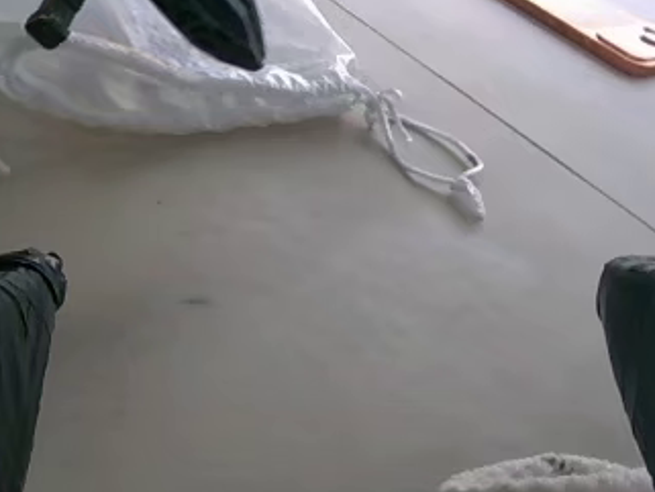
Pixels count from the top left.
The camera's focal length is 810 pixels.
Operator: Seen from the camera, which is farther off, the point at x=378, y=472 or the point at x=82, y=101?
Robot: The point at x=82, y=101, it's more distant.
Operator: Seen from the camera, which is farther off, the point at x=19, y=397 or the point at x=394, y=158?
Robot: The point at x=394, y=158, it's more distant.
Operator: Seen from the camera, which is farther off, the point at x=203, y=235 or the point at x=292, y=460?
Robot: The point at x=203, y=235, it's more distant.
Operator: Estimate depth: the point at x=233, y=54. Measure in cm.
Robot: 30.2 centimeters.
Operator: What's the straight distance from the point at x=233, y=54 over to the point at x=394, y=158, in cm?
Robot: My estimate is 8.8 centimeters.
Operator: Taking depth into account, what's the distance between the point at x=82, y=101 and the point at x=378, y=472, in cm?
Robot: roughly 17.7 centimeters
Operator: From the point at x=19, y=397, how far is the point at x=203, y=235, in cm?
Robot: Looks like 19.0 centimeters.
